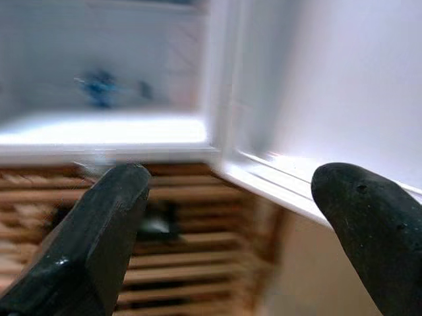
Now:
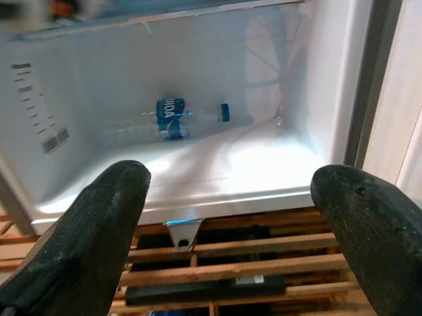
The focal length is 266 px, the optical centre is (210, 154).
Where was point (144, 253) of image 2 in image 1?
hidden
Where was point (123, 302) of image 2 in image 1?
hidden
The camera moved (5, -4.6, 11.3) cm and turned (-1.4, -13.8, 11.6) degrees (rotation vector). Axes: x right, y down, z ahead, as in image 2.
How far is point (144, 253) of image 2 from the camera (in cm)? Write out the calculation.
Match in image 1: hidden, so can't triangulate
Depth by eye ≈ 30.0 cm
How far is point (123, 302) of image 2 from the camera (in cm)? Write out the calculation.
Match in image 1: hidden, so can't triangulate
Depth by eye ≈ 42.2 cm
